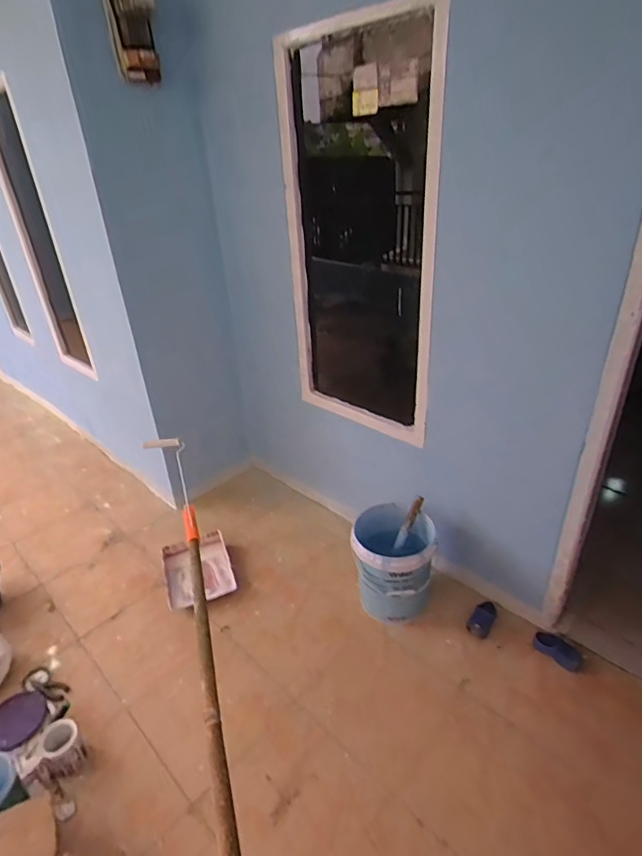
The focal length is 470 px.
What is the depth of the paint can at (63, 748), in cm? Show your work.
Opposite edges: (64, 718), (64, 777)
Real span ~ 18.2 cm
Apparent span = 777 - 718 = 59 px
Depth = focal length * real span / apparent span = 470 * 18.2 / 59 = 145.0 cm
